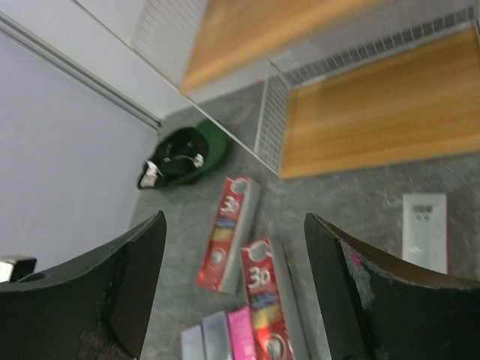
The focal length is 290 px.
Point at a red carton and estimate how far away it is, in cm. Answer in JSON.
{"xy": [219, 275], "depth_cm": 46.3}
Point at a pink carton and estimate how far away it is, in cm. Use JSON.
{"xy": [238, 319], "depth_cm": 41.9}
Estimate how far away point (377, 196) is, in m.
0.40
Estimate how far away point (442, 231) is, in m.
0.29
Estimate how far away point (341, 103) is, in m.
0.48
